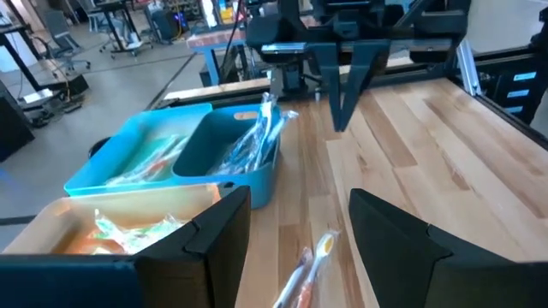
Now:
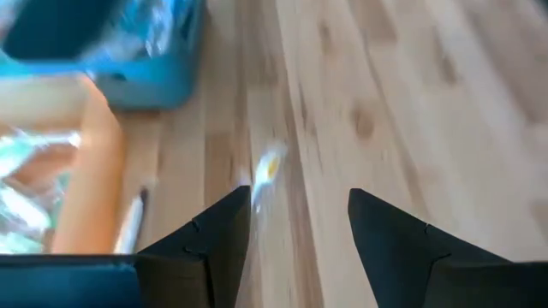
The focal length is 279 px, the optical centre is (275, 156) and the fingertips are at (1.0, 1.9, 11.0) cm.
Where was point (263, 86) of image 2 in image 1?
[319, 195]
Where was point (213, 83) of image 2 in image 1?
[284, 194]
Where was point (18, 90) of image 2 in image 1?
[172, 193]
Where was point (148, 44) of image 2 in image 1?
[246, 168]
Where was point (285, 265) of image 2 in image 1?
out of view
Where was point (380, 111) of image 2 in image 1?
[407, 207]
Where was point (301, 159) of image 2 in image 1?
[350, 242]
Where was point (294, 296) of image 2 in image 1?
out of view
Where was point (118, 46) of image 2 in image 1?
[227, 170]
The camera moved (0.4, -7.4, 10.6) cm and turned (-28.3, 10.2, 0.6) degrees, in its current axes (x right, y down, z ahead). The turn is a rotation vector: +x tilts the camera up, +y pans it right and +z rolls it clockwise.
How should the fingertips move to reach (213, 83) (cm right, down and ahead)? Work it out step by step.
Same point in image 1: (284, 194)
Lens distortion: small
With the camera's turn undone = (284, 194) rotated by (28.3, -10.2, -0.6) degrees = (232, 51)
Disparity in y = 51 - 83 = -32 px
Pixels from centre = 51 - 156 = -105 px
Depth = (focal length × move down - pixels from centre × move ahead) / disparity = (279 × (-7.4) - (-105) × 10.6) / (-32) = (-2064.6 - (-1113)) / (-32) = -951.6 / (-32) = 29.7 cm
Right of the camera = (x - centre x) × depth / focal length = (213 - 275) × 29.7 / 279 = -6.6 cm
Down from the camera = (y - centre y) × depth / focal length = (83 - 156) × 29.7 / 279 = -7.8 cm
Offset = (right, down, depth) - fingertips = (-6.6, -7.8, 29.7) - (1.0, 1.9, 11.0) = (-7.6, -9.7, 18.7) cm
Between the fingers? no
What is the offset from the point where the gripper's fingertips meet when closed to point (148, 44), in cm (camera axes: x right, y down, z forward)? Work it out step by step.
Same point in image 1: (246, 168)
Lens distortion: small
With the camera's turn undone = (246, 168) rotated by (28.3, -10.2, -0.6) degrees = (186, 19)
Disparity in x = 186 - 148 = 38 px
Pixels from centre = 186 - 275 = -89 px
Depth = (focal length × move right - pixels from centre × move ahead) / disparity = (279 × 0.4 - (-89) × 10.6) / 38 = (111.6 - (-943.4)) / 38 = 1055 / 38 = 27.8 cm
Right of the camera ≈ -12.9 cm
Down from the camera ≈ -11.3 cm
Offset = (right, down, depth) - fingertips = (-12.9, -11.3, 27.8) - (1.0, 1.9, 11.0) = (-13.9, -13.2, 16.8) cm
Between the fingers? no
